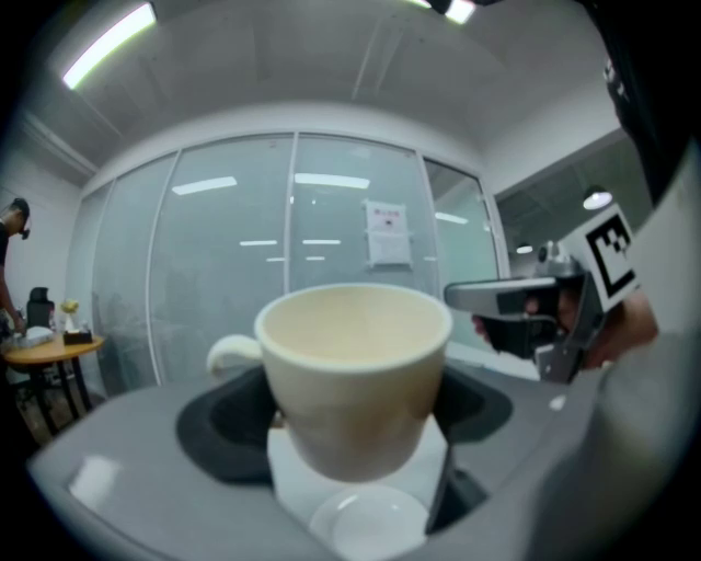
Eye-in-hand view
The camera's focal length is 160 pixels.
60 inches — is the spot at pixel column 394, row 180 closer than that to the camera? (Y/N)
Y.

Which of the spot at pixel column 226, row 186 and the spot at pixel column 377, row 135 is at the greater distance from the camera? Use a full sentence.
Of the spot at pixel column 226, row 186 and the spot at pixel column 377, row 135, the one sitting further away is the spot at pixel column 377, row 135.

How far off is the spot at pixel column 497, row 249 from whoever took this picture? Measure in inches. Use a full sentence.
Seen from the camera, the spot at pixel column 497, row 249 lies at a depth of 54.1 inches.

